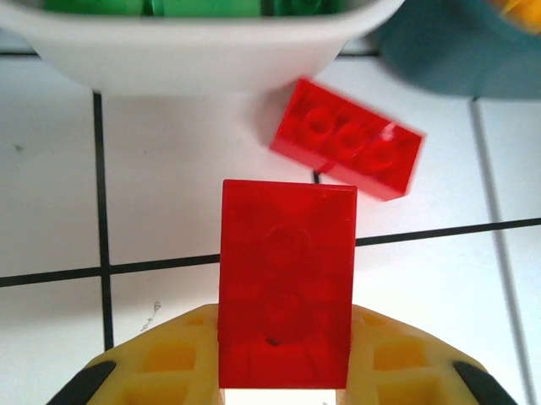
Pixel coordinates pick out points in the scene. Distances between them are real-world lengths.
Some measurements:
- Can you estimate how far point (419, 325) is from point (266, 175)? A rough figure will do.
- 11 cm
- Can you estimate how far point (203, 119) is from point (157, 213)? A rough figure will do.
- 5 cm
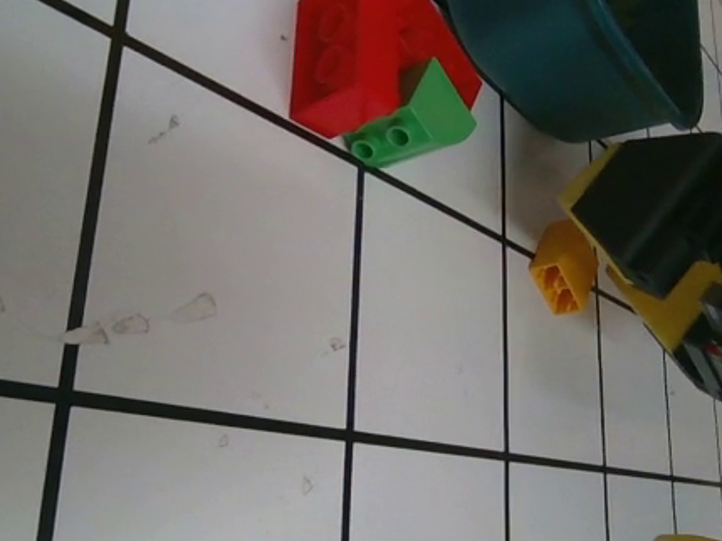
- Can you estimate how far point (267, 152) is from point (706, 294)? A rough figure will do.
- 17 cm
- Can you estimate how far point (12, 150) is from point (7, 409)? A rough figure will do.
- 6 cm
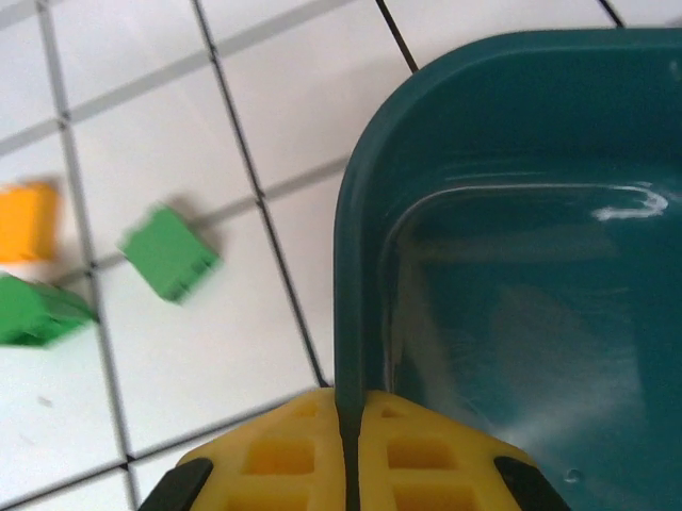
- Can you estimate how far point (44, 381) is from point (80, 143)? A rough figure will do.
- 14 cm
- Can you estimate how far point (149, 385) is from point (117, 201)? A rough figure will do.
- 10 cm
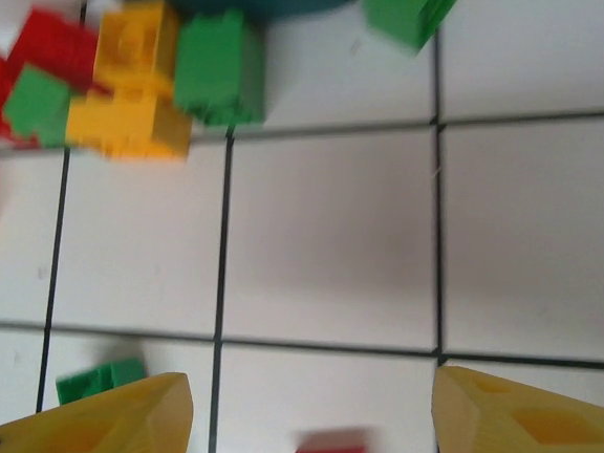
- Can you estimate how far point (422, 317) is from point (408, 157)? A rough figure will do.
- 7 cm
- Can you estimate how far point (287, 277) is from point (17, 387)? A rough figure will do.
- 16 cm
